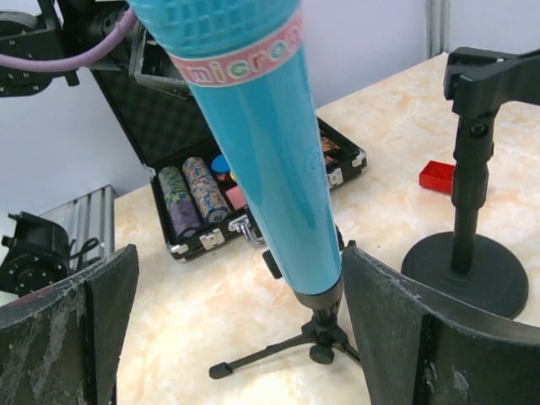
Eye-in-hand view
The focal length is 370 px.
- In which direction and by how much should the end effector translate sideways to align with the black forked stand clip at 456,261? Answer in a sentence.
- The left/right gap between the gripper fingers and the black forked stand clip at 456,261 measures 7.8 inches to the right.
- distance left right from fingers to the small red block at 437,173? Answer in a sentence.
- The arm's lateral step to align the jaws with the small red block at 437,173 is 9.4 inches to the right.
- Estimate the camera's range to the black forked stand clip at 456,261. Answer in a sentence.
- As far as I can tell, the black forked stand clip at 456,261 is 13.4 inches from the camera.
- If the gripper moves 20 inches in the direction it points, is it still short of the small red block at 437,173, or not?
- nope
